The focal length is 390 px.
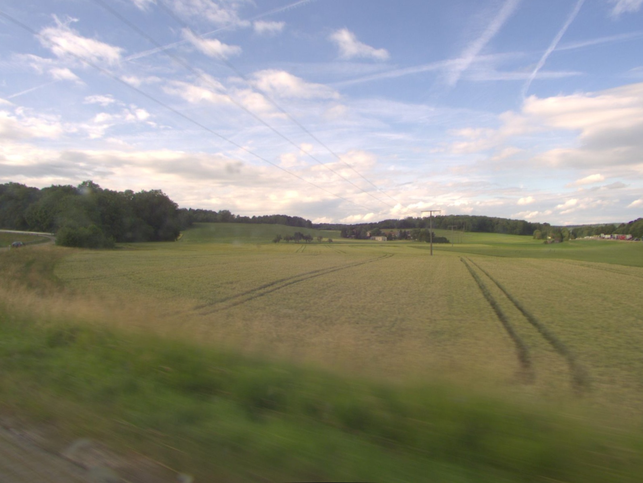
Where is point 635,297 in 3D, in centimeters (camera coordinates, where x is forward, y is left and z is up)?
(3394, -2749, -470)

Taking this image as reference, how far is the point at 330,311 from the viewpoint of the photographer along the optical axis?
1087 inches

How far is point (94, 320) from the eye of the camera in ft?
20.9

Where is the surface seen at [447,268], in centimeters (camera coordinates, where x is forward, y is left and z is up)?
(6236, -2001, -417)

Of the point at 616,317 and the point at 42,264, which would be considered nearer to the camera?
the point at 616,317

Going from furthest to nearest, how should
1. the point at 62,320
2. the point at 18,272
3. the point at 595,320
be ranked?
the point at 18,272
the point at 595,320
the point at 62,320

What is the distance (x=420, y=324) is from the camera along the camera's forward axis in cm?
2336

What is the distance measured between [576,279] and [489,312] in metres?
29.5

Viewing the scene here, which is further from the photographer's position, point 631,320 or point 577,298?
point 577,298

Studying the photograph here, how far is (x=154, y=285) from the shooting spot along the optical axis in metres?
39.4

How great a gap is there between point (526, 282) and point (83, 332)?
46.6 m

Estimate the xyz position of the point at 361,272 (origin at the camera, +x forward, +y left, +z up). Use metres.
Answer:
(53.47, -5.46, -4.05)

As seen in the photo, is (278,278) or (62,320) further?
(278,278)

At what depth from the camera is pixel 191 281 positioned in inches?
1664

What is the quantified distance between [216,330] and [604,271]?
6390 centimetres

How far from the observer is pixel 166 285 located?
126 ft

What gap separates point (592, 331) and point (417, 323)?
9.66 metres

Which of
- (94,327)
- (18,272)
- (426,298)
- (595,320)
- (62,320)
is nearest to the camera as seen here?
(94,327)

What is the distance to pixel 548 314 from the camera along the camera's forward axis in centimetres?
2629

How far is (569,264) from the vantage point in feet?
257

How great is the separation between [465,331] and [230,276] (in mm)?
30805

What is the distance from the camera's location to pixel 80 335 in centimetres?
667

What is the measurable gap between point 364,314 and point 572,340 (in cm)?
1200
